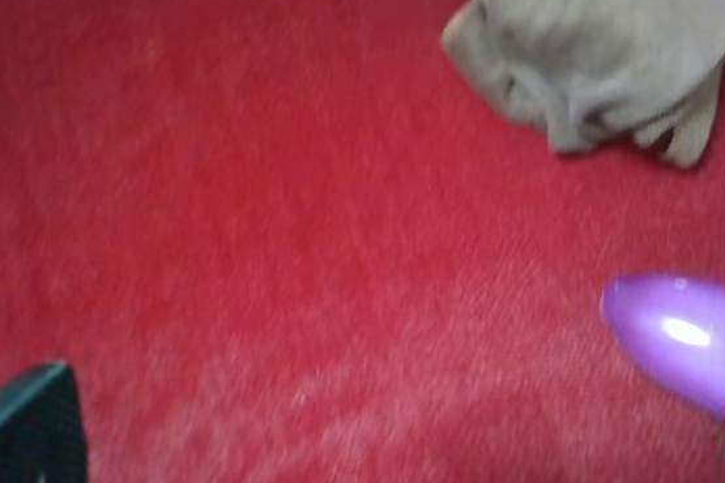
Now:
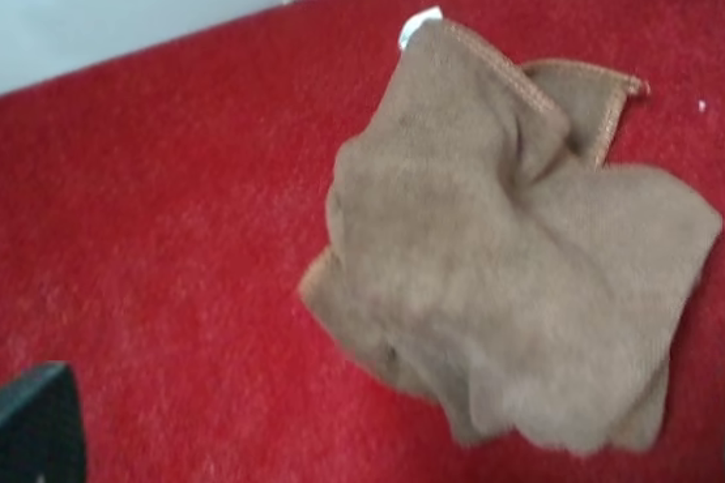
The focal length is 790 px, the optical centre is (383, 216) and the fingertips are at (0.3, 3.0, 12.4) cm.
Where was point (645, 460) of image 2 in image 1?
[687, 185]
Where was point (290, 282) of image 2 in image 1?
[429, 39]
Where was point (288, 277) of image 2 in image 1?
[427, 36]
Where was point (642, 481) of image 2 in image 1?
[684, 200]
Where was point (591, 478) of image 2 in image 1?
[646, 192]
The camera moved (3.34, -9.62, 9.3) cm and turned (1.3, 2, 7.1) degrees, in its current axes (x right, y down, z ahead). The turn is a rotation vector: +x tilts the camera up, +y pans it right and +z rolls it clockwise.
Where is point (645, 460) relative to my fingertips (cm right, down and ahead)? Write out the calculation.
Same point in image 1: (687, 185)
Lens distortion: small
Without the rotation = (687, 185) rotated by (-1.3, -2, -7.1) degrees = (651, 168)
Parallax in y = 168 - 460 = -292 px
Pixels from centre = 168 - 216 = -48 px
Depth = (focal length * move down - pixels from centre * move ahead) / parallax = (790 * (-9.62) - (-48) * 9.3) / (-292) = (-7599.8 - (-446.4)) / (-292) = -7153.4 / (-292) = 24.5 cm
Right of the camera = (x - centre x) * depth / focal length = (645 - 383) * 24.5 / 790 = 8.1 cm
Down from the camera = (y - centre y) * depth / focal length = (460 - 216) * 24.5 / 790 = 7.6 cm
Offset = (right, down, depth) - fingertips = (8.1, 7.6, 24.5) - (0.3, 3.0, 12.4) = (7.8, 4.6, 12.1) cm
If I closed now, would that point be between the fingertips? no
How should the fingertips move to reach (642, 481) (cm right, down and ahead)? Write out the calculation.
Same point in image 1: (684, 200)
Lens distortion: small
Without the rotation = (684, 200) rotated by (-1.3, -2, -7.1) degrees = (650, 183)
Parallax in y = 183 - 481 = -298 px
Pixels from centre = 183 - 216 = -33 px
Depth = (focal length * move down - pixels from centre * move ahead) / parallax = (790 * (-9.62) - (-33) * 9.3) / (-298) = (-7599.8 - (-306.9)) / (-298) = -7292.9 / (-298) = 24.5 cm
Right of the camera ≈ 7.9 cm
Down from the camera ≈ 8.1 cm
Offset = (right, down, depth) - fingertips = (7.9, 8.1, 24.5) - (0.3, 3.0, 12.4) = (7.6, 5.1, 12.1) cm
If I closed now, would that point be between the fingertips? no
